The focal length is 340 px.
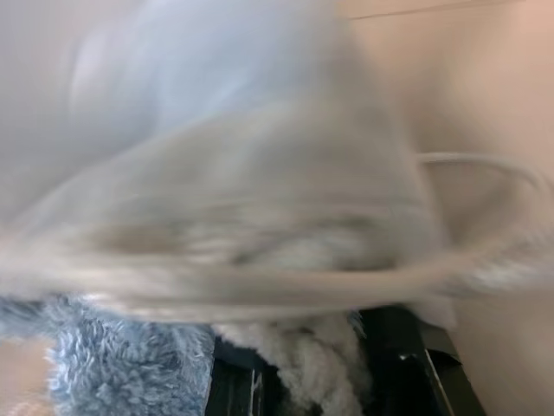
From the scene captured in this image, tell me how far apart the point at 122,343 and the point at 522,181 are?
118mm

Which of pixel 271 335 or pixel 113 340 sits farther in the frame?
pixel 113 340

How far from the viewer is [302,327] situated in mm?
64

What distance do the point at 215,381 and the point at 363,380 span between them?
0.03m

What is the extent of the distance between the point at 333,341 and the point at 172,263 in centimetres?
3.9

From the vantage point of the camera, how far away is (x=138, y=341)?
85 millimetres

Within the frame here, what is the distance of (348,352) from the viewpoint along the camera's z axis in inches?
2.45

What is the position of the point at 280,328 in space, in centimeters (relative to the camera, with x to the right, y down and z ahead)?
(0.1, 2.3, 6.5)

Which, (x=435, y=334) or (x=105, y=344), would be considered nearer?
(x=435, y=334)

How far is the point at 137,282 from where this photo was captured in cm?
7.9

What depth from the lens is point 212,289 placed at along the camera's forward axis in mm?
70

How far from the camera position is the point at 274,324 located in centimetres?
6.5

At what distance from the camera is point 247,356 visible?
0.06 m

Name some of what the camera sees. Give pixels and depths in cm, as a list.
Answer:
- towel [131, 373]: 8.4 cm

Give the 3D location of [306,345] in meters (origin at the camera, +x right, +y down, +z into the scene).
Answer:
(0.006, 0.025, 0.062)

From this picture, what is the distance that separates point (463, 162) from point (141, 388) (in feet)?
0.37

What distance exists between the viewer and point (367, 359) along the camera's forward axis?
0.204 feet
